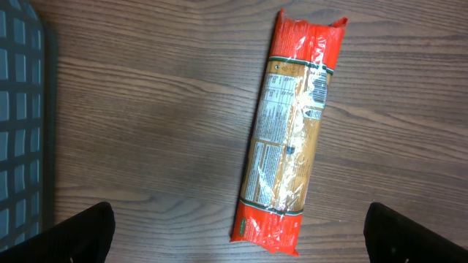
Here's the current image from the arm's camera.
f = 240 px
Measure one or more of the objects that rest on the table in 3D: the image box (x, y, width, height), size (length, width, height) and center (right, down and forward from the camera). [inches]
red spaghetti package: [231, 9, 116, 247]; [11.5, 3.2, 1.6]; [2.5, 0.2, 11.9] in

